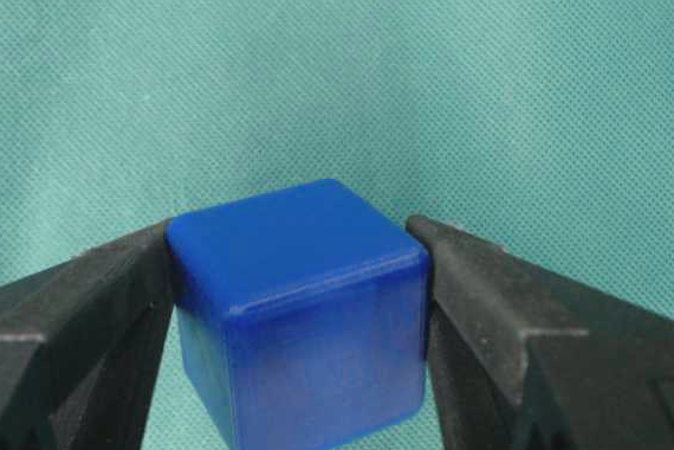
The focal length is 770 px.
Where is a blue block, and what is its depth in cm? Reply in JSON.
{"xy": [299, 322], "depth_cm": 12.2}
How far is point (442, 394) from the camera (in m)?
0.13
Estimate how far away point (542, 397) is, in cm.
9.1
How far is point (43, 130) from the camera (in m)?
0.19
